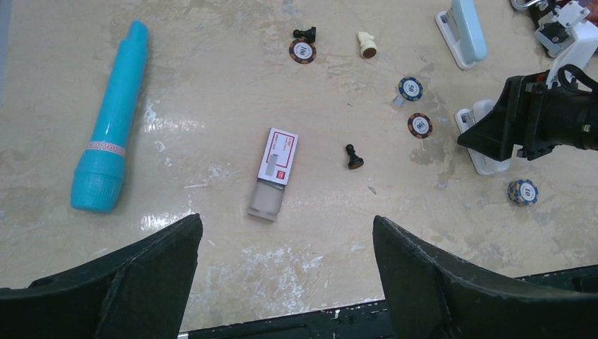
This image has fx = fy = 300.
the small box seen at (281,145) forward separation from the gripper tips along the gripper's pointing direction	19.8 centimeters
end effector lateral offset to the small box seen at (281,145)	2.0 centimeters to the left
